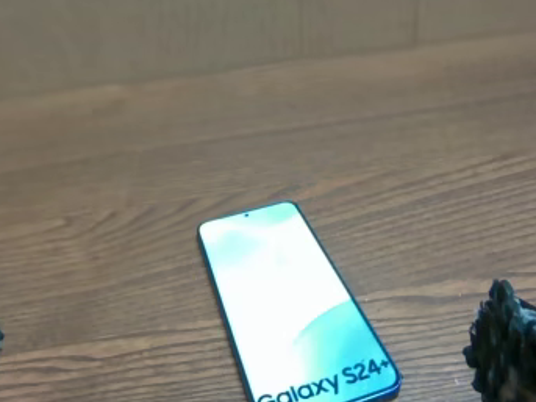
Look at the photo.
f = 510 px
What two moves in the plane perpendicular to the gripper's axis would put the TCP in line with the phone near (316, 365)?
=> Shift 3.8 cm to the right and 14.6 cm down.
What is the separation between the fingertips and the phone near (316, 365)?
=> I'd put it at 18.7 cm.
